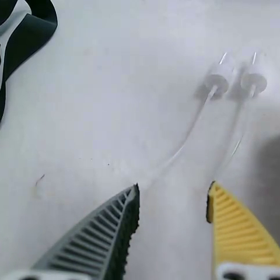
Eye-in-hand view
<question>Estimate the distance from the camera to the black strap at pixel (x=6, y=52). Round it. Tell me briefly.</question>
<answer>The black strap at pixel (x=6, y=52) sits about 13 inches away.</answer>
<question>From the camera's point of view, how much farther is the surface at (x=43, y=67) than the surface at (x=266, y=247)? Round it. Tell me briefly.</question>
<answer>11 inches.</answer>
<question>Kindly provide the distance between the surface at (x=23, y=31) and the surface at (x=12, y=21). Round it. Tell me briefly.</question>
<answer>I get 3 inches.</answer>
